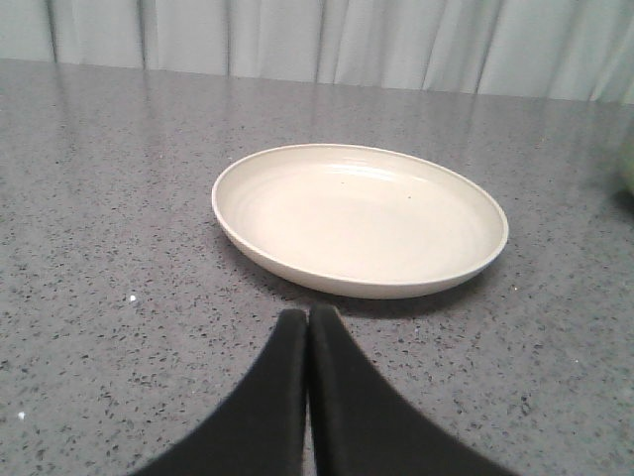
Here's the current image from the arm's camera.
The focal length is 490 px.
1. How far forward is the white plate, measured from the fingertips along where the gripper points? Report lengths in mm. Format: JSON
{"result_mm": 225}
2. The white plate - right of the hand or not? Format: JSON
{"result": true}
